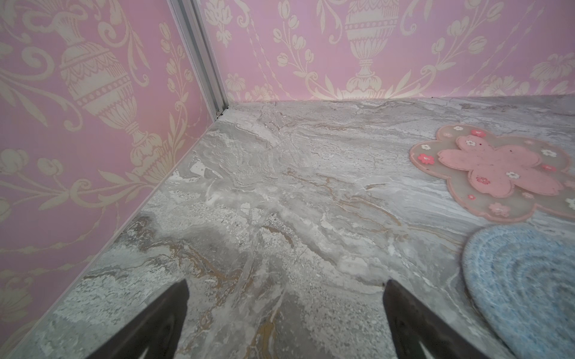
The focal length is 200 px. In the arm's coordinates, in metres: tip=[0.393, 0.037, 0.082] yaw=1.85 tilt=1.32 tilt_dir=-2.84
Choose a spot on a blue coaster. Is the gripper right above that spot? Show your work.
Blue coaster: at (523, 286)
Going straight down, the gripper lands at: (294, 336)
Offset right in the image ≈ 0.163 m
Offset up in the image ≈ 0.019 m
Image right, in the arm's axes = (cos(yaw), sin(yaw)) = (cos(1.85), sin(1.85)) = (-0.276, 0.961)
Image up, in the arm's axes = (-sin(yaw), cos(yaw)) = (-0.961, -0.276)
Move = offset right · image right + offset up · image up = 0.163 · (-0.276, 0.961) + 0.019 · (-0.961, -0.276) = (-0.063, 0.151) m
Goal = tip + move = (0.393, 0.037) + (-0.063, 0.151) = (0.330, 0.188) m
Distance to move = √((-0.063)² + 0.151²) = 0.164 m
Lined up (within 0.02 m)? 0.164 ≥ 0.02, so no
